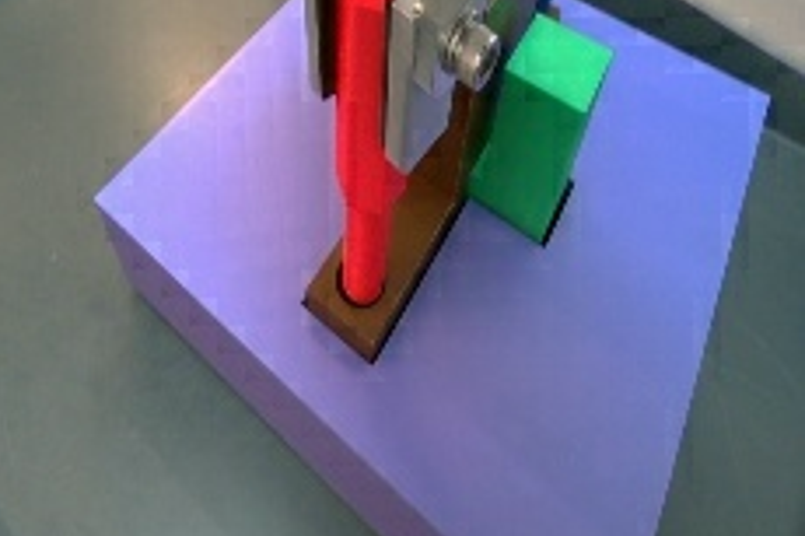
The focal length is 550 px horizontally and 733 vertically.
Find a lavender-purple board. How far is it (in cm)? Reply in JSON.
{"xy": [512, 439], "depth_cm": 18.7}
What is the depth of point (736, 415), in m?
0.247
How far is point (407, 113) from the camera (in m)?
0.136
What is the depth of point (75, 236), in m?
0.292
